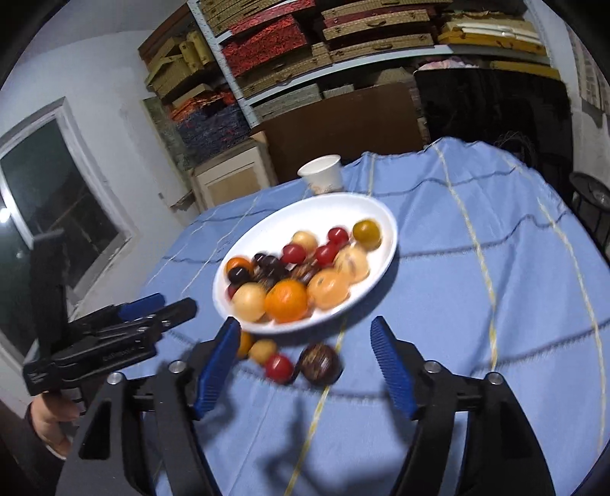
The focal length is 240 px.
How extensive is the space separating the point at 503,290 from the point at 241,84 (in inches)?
56.00

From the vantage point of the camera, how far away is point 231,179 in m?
1.341

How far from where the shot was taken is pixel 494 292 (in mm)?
177

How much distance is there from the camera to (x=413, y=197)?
0.334 metres

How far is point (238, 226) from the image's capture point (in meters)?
0.517

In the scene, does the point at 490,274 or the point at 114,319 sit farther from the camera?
the point at 490,274

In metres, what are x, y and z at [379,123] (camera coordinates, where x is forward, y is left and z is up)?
(0.987, -0.363, 0.680)

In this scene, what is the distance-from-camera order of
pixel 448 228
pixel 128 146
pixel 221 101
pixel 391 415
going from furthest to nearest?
pixel 221 101
pixel 128 146
pixel 448 228
pixel 391 415

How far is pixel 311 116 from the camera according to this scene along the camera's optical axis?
1.063 metres

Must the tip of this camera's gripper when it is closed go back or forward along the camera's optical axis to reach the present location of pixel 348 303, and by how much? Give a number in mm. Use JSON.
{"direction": "forward", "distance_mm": 75}

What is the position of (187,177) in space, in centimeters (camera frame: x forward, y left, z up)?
(146.9, 86.0, 59.3)

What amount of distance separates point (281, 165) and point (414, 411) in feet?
4.446

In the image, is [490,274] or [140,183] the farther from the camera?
[140,183]

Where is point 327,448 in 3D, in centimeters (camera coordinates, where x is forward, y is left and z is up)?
(14.4, -1.7, -15.2)

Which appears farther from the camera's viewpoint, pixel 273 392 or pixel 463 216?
pixel 463 216

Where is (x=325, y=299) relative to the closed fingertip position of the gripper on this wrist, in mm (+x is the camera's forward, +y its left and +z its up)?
(96, -17, -2)

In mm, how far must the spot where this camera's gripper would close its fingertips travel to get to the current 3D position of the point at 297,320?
102

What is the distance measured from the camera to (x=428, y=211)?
0.302 meters

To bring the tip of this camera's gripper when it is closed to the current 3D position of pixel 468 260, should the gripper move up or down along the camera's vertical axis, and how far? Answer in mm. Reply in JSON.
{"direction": "up", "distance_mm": 36}

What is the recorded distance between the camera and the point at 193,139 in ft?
4.500

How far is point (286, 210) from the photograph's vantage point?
1.315ft

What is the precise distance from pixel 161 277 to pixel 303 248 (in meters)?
0.391

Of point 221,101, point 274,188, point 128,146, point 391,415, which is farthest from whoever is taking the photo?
point 221,101

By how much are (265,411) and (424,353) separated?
15.5 cm

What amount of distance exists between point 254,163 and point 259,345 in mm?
1239

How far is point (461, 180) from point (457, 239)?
0.162m

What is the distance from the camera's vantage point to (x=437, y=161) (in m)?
0.369
